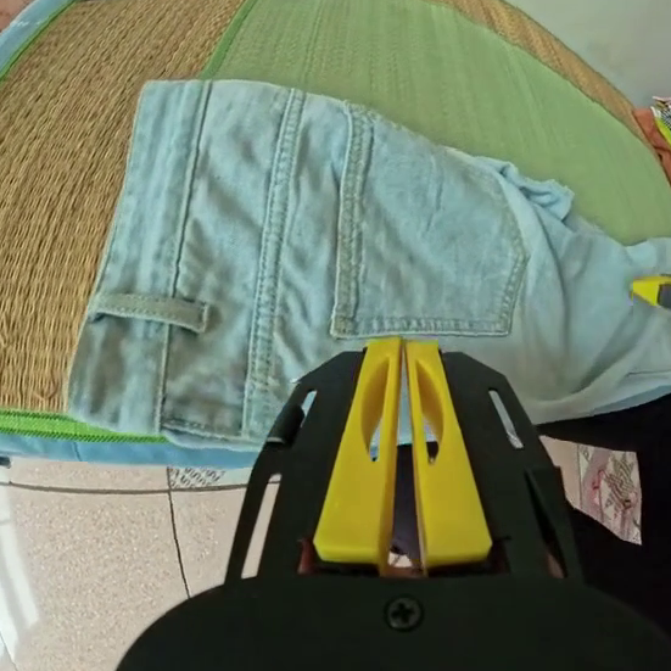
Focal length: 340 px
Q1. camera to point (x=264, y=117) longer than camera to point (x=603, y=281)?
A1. No.

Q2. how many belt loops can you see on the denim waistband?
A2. There is one belt loop visible.

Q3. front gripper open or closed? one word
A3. Closed

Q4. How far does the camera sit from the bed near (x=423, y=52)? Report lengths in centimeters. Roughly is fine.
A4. 52 centimetres.

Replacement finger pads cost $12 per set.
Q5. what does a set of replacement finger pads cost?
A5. A set costs $12.

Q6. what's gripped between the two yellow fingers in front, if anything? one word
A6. Nothing

